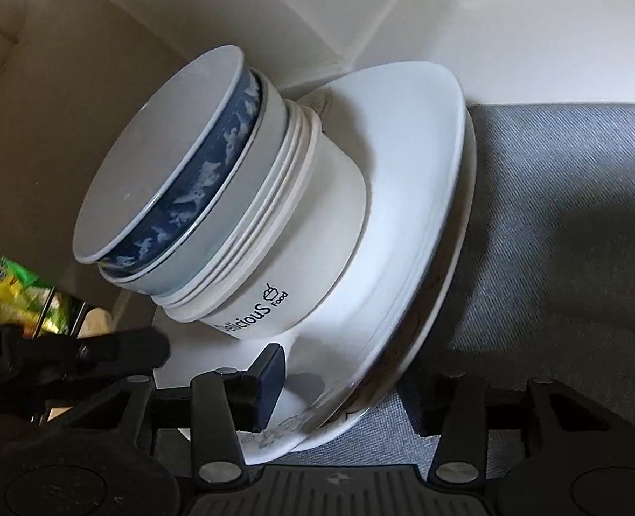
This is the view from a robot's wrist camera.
<question>the camera and the surface at (625, 228) more than 74 millimeters apart?
(A) No (B) Yes</question>
<answer>(B) Yes</answer>
<question>How far back from the lens is the surface at (606, 167)?
(A) 272 millimeters (B) 141 millimeters (C) 38 millimeters (D) 73 millimeters</question>
<answer>(B) 141 millimeters</answer>
<question>Distance of the surface at (54, 136) from the lens?
(A) 281 millimeters (B) 425 millimeters</question>
<answer>(A) 281 millimeters</answer>
<question>Depth of the surface at (568, 332) from the viewer?
(A) 127 millimeters (B) 233 millimeters (C) 789 millimeters (D) 429 millimeters</question>
<answer>(A) 127 millimeters</answer>
<question>Need depth of the surface at (597, 246) from the camera.
(A) 194 millimeters (B) 132 millimeters (C) 284 millimeters (D) 417 millimeters</question>
<answer>(B) 132 millimeters</answer>
<question>If I'm looking through this camera, how far away is the surface at (114, 88)?
(A) 451 millimeters (B) 208 millimeters (C) 141 millimeters (D) 306 millimeters</question>
<answer>(D) 306 millimeters</answer>
<question>How far is the surface at (597, 246) to the surface at (606, 167)?
(A) 40 millimeters (B) 22 millimeters</question>
<answer>(A) 40 millimeters</answer>
<question>Find the distance between the surface at (39, 284) and the camera.
(A) 499 millimeters (B) 236 millimeters</question>
<answer>(A) 499 millimeters</answer>
